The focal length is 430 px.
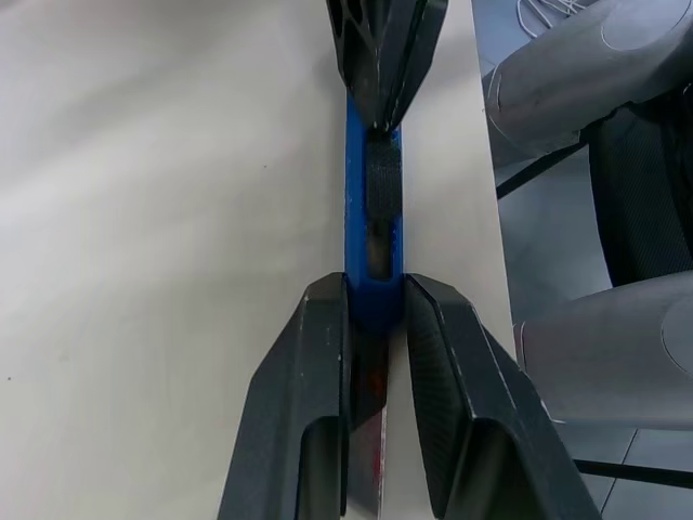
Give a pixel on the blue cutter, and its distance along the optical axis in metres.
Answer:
(374, 217), 0.095 metres

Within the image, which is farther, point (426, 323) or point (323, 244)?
point (323, 244)

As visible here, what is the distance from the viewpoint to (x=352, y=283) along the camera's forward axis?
9.5 centimetres

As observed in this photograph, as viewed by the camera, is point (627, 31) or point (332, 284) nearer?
point (332, 284)

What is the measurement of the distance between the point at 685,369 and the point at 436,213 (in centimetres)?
25.5

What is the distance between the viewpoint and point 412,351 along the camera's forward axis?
85 millimetres

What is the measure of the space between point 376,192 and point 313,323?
0.04 metres

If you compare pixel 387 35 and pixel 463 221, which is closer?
pixel 387 35

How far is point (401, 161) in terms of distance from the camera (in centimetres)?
10.0

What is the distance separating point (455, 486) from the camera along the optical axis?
0.214 feet

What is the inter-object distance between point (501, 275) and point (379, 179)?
0.157ft

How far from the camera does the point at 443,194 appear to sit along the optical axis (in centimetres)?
12.7

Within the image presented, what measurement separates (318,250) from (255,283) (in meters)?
0.02

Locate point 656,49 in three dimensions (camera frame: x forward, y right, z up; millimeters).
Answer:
(299, 221, 151)

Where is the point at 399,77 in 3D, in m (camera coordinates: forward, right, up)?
(0.091, 0.011, 0.040)

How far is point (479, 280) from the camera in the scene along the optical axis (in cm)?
11.8

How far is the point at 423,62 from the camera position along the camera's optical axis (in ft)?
0.30

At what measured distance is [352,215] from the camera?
98 millimetres
